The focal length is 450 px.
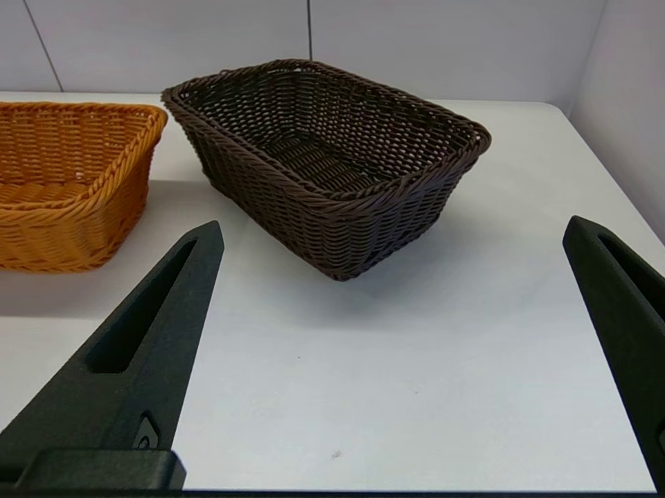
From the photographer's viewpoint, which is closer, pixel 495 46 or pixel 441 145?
pixel 441 145

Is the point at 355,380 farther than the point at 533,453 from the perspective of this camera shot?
Yes

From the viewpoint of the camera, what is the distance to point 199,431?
26.5 centimetres

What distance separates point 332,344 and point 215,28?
21.53 inches

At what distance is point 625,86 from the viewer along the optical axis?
21.20 inches

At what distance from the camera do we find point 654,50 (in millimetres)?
486

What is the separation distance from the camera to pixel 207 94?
18.88 inches

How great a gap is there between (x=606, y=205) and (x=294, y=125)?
1.201 ft

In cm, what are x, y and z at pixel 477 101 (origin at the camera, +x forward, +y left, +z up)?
(69.6, -22.9, 23.3)

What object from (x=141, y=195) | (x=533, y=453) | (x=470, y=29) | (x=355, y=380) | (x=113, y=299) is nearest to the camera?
(x=533, y=453)

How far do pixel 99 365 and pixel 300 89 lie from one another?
504 millimetres

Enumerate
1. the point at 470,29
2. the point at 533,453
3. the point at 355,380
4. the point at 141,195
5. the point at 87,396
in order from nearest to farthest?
the point at 87,396 → the point at 533,453 → the point at 355,380 → the point at 141,195 → the point at 470,29

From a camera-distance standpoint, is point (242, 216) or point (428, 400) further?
point (242, 216)

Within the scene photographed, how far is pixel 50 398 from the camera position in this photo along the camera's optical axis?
71 mm

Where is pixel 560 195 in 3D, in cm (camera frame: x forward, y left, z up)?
(46.4, -24.2, 5.7)

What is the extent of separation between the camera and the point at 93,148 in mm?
481

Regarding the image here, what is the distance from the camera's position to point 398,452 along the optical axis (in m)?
0.249

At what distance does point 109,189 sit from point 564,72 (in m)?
0.639

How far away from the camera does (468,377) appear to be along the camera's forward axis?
28.8 centimetres

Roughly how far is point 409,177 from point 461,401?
161 mm

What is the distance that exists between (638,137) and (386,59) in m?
0.354

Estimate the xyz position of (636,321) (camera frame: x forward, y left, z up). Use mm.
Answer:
(87, -61, -15)

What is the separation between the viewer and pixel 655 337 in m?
0.081
